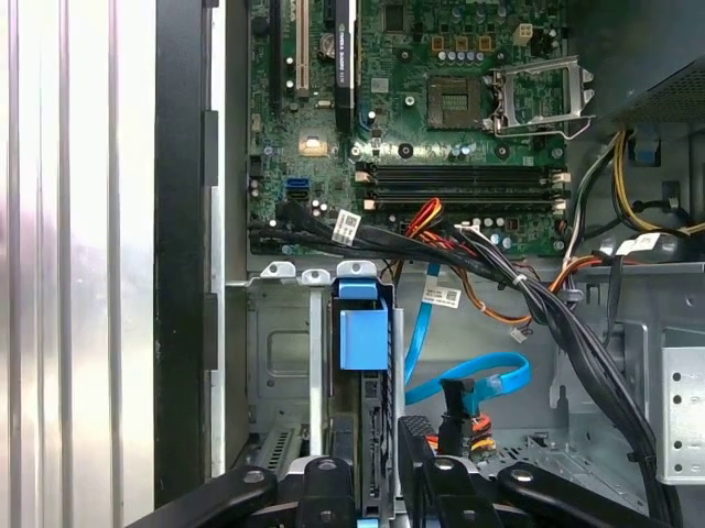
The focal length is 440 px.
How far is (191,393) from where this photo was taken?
0.174 m

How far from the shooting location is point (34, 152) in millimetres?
349

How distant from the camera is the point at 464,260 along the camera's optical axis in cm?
27.6

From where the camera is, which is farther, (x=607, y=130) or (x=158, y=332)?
(x=607, y=130)

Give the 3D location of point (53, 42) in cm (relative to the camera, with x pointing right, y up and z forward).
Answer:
(-24.1, 18.4, 35.1)

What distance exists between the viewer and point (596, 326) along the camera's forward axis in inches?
11.63

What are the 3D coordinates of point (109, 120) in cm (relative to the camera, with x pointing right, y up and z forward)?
(-19.5, 12.1, 35.2)

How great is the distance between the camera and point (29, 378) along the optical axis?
0.346 metres

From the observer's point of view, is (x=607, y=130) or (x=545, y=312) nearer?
(x=545, y=312)

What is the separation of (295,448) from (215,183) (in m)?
0.196

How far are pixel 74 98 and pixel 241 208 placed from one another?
17.7 cm

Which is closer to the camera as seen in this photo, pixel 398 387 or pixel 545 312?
pixel 398 387

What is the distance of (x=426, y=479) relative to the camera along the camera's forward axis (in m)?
0.106

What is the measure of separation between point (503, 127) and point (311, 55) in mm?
158

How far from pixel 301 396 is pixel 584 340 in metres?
0.207

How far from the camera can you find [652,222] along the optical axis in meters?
0.348

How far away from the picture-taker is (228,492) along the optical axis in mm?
99

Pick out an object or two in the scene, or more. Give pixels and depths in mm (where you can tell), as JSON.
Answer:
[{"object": "motherboard", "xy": [441, 122], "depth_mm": 337}, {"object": "cables", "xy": [347, 226]}, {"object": "disk", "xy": [364, 331], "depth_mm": 193}]
